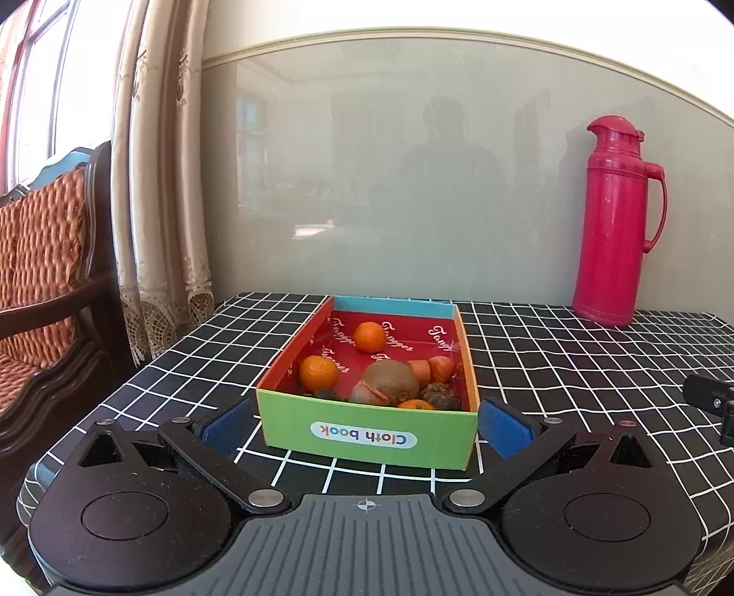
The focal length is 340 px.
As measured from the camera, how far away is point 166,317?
0.622 metres

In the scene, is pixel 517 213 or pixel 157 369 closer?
pixel 157 369

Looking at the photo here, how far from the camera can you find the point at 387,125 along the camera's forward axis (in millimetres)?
583

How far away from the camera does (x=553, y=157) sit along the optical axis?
0.547 meters

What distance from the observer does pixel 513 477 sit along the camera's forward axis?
6.6 cm

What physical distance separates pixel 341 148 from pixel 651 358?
66.2 centimetres

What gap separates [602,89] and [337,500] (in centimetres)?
82.2

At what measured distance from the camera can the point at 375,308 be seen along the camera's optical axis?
0.458m

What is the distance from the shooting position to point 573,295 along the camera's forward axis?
62.8cm

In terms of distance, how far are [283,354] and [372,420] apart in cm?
11.2

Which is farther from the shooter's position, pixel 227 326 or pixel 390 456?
pixel 227 326

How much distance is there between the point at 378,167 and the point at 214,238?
1.296 ft

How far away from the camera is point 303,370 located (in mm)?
329

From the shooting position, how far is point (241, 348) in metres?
0.443

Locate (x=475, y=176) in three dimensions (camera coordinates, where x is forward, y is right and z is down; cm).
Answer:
(59.0, 20.6, -26.7)

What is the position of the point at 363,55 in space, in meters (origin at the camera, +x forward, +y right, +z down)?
(0.536, -0.007, -0.520)

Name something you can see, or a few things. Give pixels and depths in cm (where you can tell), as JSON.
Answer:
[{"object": "kiwi", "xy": [392, 379], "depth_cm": 29.5}, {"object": "wooden chair", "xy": [46, 257]}, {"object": "tall pink thermos", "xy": [615, 220], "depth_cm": 46.7}, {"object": "curtain", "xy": [156, 184], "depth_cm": 54.7}, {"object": "colourful cardboard box", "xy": [367, 438], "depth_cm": 24.1}]

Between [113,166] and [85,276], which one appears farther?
[85,276]
